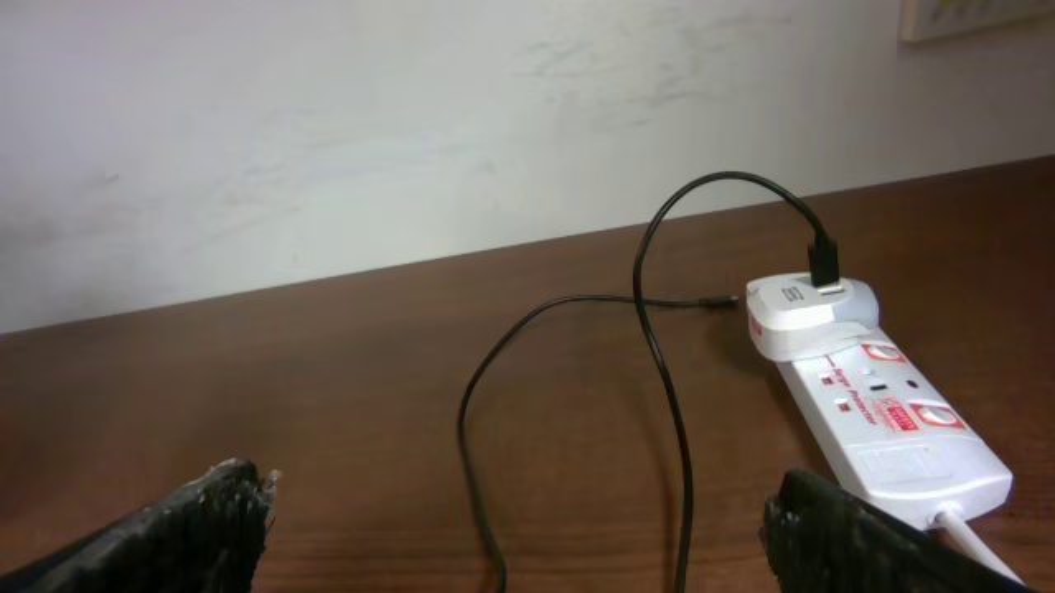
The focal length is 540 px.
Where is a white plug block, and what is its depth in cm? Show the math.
Location: (907, 453)
Opposite edges: (817, 357), (957, 513)
Apparent size = sqrt((957 - 817)^2 + (513 - 357)^2) = 210 px
Real size ≈ 10.2 cm
Distance from the camera = focal length * real size / apparent size = 540 * 10.2 / 210 = 26.2 cm
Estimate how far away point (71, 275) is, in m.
0.694
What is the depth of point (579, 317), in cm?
46.9
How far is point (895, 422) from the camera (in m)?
0.268
